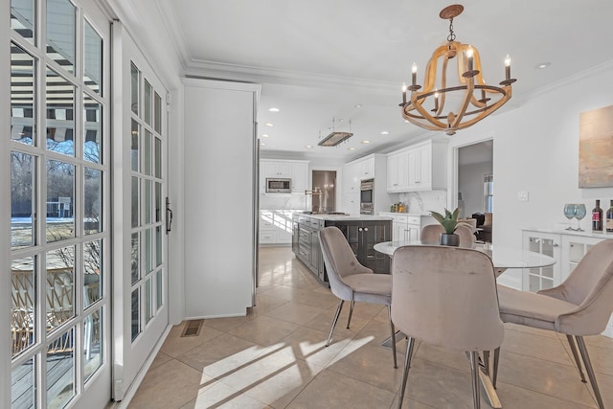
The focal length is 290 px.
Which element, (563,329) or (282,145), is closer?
(563,329)

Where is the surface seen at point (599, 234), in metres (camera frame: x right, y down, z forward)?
(2.47, 0.25, 2.44)

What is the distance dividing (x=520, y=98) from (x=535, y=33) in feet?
5.03

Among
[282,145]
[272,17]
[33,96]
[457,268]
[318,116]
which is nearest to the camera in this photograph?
[33,96]

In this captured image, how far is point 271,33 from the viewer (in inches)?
89.8

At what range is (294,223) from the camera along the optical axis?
5746mm

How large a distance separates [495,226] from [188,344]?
156 inches

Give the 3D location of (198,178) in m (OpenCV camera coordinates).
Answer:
(-0.99, -0.24, 2.66)

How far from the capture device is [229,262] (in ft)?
9.00

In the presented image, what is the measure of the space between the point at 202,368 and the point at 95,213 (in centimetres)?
119

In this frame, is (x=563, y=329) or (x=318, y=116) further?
(x=318, y=116)

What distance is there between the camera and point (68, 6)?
118 centimetres

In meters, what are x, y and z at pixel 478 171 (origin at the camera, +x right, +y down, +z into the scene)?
(4.71, -0.89, 7.91)

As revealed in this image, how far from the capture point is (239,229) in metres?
2.77

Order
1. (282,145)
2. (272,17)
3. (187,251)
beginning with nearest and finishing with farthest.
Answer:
(272,17) → (187,251) → (282,145)

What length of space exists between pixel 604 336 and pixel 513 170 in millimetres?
1990

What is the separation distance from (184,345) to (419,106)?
2437 millimetres

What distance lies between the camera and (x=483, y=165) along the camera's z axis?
7.81 meters

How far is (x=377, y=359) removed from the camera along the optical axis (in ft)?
6.57

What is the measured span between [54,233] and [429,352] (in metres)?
2.32

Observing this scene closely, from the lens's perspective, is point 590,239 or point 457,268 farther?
point 590,239

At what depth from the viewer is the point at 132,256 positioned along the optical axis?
5.74ft

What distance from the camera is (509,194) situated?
3.73 metres
